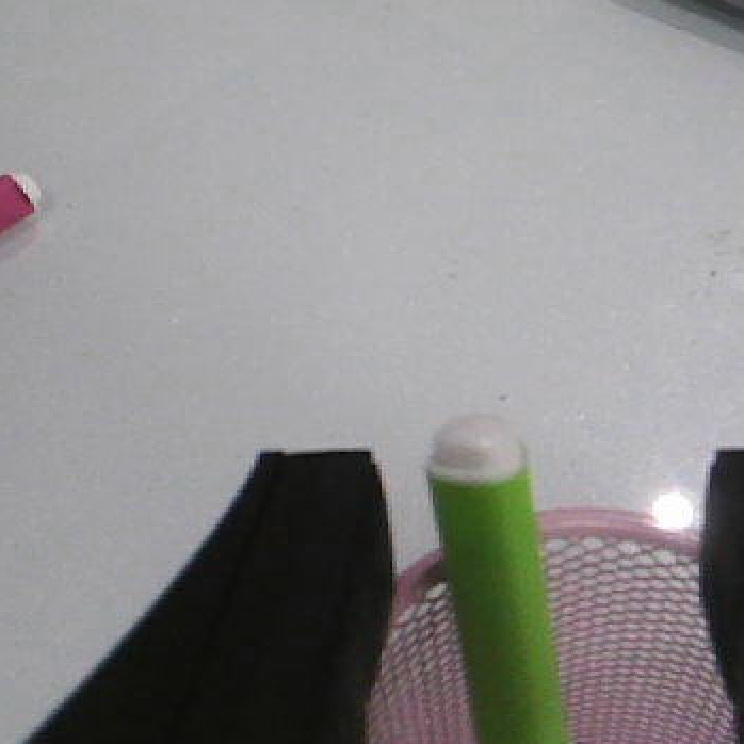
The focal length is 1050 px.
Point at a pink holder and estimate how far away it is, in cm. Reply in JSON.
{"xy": [647, 698], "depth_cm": 18.5}
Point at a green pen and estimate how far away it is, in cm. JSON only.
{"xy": [476, 472], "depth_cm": 13.7}
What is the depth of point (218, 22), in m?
0.450
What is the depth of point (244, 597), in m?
0.089
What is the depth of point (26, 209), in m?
0.359
